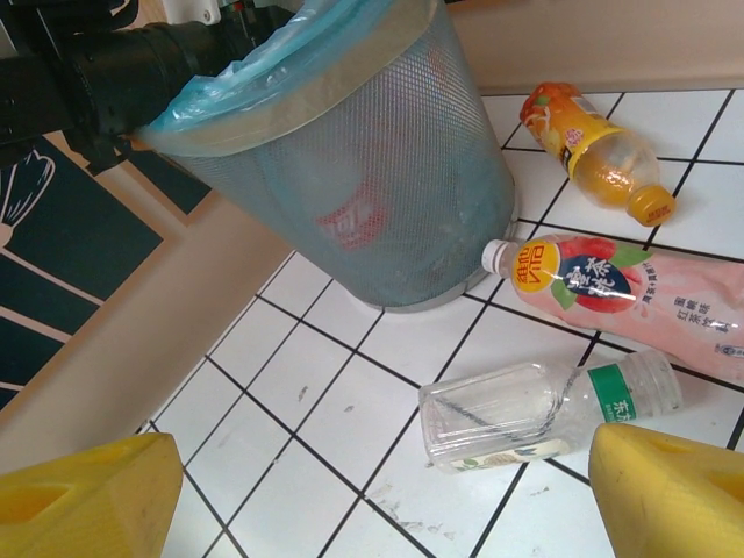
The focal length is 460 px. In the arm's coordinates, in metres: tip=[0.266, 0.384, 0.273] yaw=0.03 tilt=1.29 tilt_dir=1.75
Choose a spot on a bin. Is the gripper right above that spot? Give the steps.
Bin: at (350, 174)
Going straight down, the gripper lands: below the image
Gap right in the image ~ -0.052 m
Gap up in the image ~ 0.236 m
Image right, in the arm's axes = (cos(yaw), sin(yaw)) = (cos(0.03), sin(0.03)) = (1.000, 0.030)
Image up, in the arm's axes = (-sin(yaw), cos(yaw)) = (-0.030, 1.000)
Move = gap right * image right + gap up * image up = -0.052 * (1.000, 0.030) + 0.236 * (-0.030, 1.000) = (-0.059, 0.234) m
Target = tip + move = (0.266, 0.384) + (-0.059, 0.234) = (0.207, 0.618) m
Length of the move = sqrt((-0.059)**2 + 0.234**2) = 0.241 m
Lined up (within 0.02 m)? 0.241 >= 0.02, so no
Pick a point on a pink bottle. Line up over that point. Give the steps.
Pink bottle: at (634, 290)
Going straight down, the gripper lands: below the image
Gap right in the image ~ 0.093 m
Gap up in the image ~ 0.169 m
Image right, in the arm's axes = (cos(yaw), sin(yaw)) = (cos(0.03), sin(0.03)) = (1.000, 0.030)
Image up, in the arm's axes = (-sin(yaw), cos(yaw)) = (-0.030, 1.000)
Move = gap right * image right + gap up * image up = 0.093 * (1.000, 0.030) + 0.169 * (-0.030, 1.000) = (0.088, 0.172) m
Target = tip + move = (0.266, 0.384) + (0.088, 0.172) = (0.354, 0.556) m
Length of the move = sqrt(0.088**2 + 0.172**2) = 0.193 m
Already lined up (within 0.02 m)? 0.193 >= 0.02, so no
